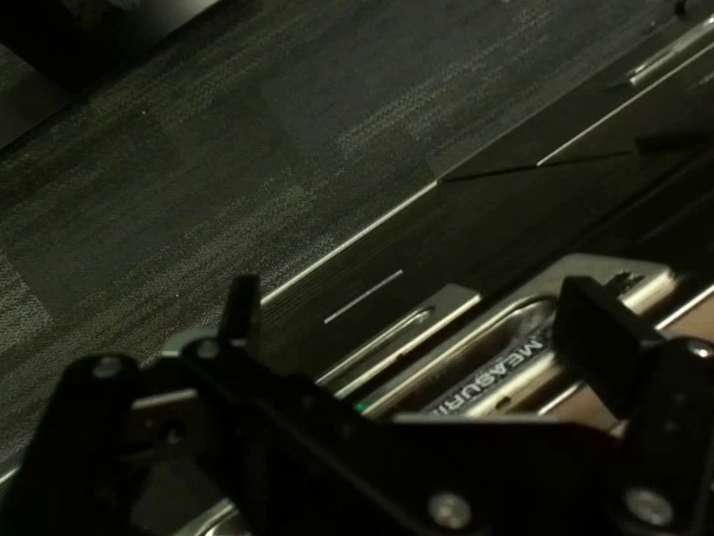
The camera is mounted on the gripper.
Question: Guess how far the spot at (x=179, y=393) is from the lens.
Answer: 107mm

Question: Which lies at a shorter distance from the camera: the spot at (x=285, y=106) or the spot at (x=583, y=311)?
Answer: the spot at (x=583, y=311)

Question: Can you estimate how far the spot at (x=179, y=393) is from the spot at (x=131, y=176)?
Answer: 984mm

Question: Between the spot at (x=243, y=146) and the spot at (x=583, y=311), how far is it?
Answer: 951mm

